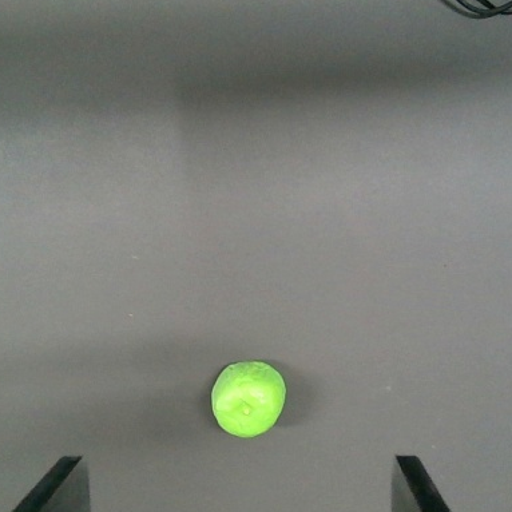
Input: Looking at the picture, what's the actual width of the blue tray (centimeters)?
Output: Blue tray not found.
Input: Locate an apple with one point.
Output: (249, 400)
